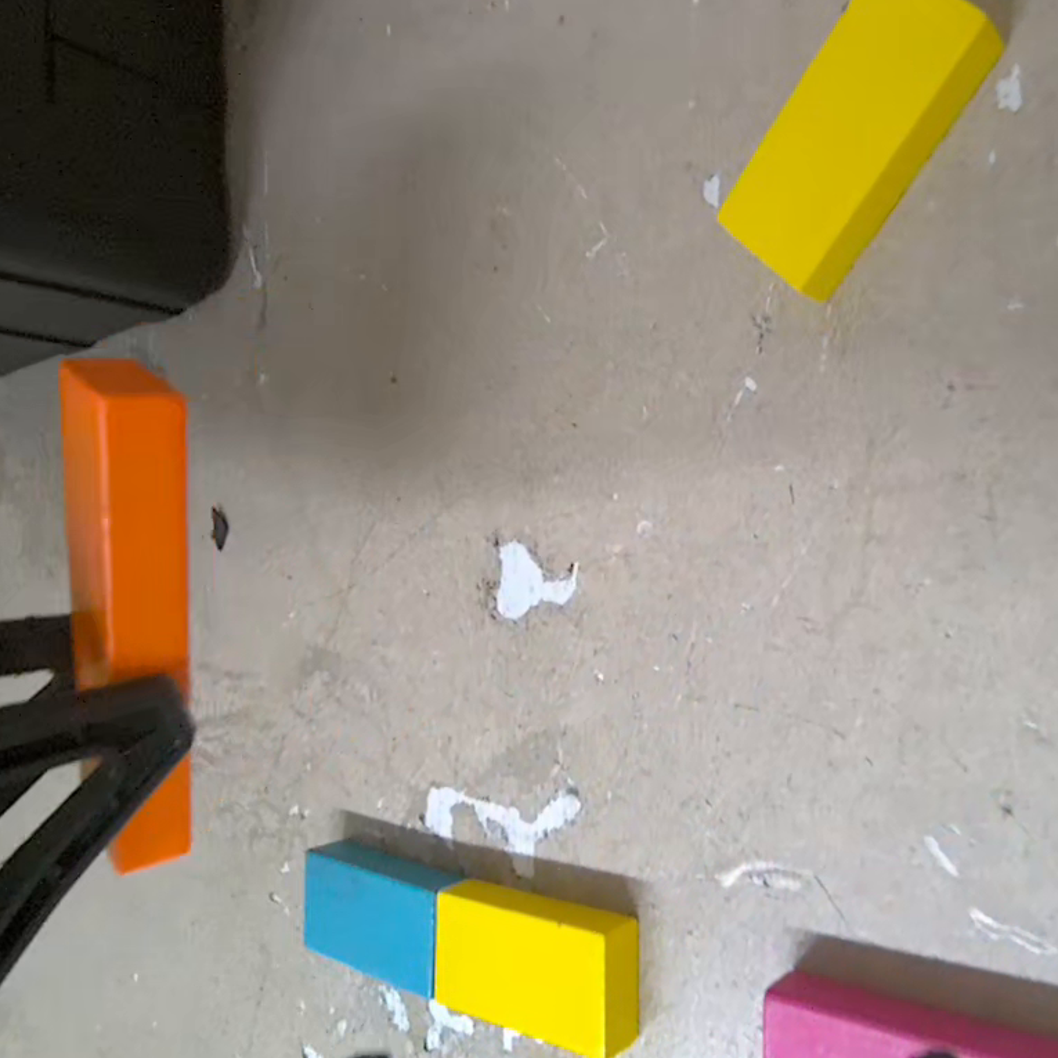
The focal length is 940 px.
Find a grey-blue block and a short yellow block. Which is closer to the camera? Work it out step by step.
Grey-blue block: at (372, 899), depth ≈ 28.2 cm
Short yellow block: at (898, 69), depth ≈ 19.4 cm
Depths: 19.4 < 28.2
Closer: short yellow block
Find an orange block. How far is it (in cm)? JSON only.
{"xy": [123, 410], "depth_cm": 16.0}
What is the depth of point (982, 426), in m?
0.198
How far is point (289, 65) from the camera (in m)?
0.335
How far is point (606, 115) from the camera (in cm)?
25.5
